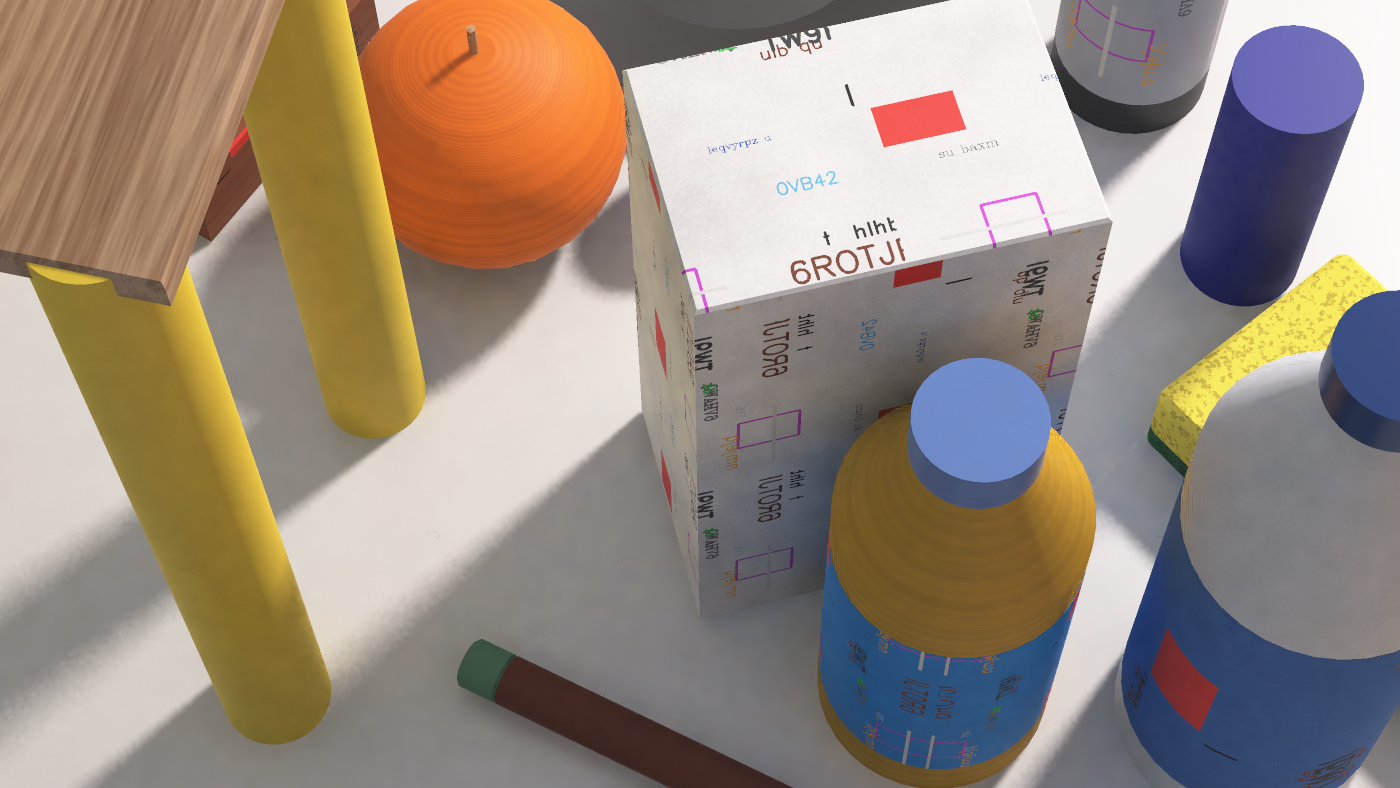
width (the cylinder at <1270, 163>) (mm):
33
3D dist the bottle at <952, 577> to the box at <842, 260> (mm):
76
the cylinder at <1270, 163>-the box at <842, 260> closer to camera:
box
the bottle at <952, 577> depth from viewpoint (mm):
589
